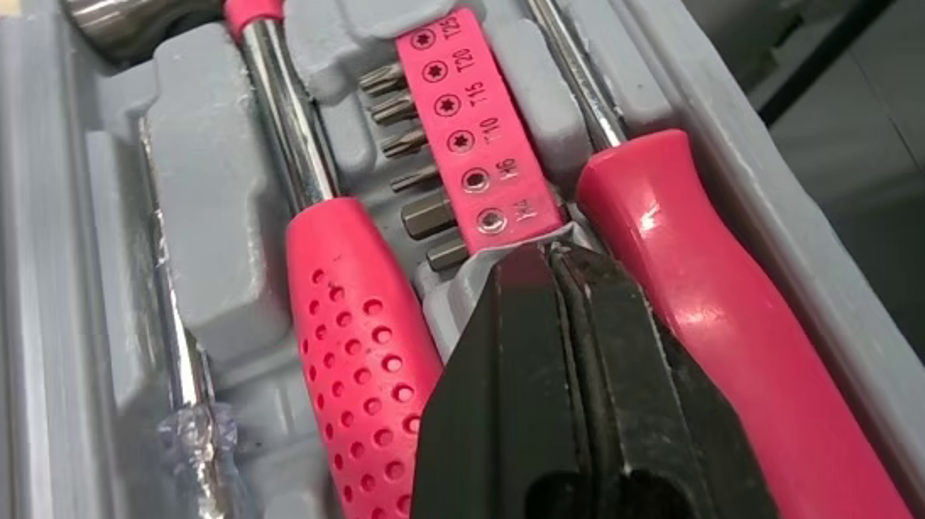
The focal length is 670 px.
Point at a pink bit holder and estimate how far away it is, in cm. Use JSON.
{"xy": [454, 124], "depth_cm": 11.0}
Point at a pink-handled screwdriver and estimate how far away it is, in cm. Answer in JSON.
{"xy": [727, 303], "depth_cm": 8.9}
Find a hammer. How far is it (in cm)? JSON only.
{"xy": [279, 141], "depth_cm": 11.6}
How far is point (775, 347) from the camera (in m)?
0.086
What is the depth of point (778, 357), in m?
0.085
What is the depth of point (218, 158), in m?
0.114
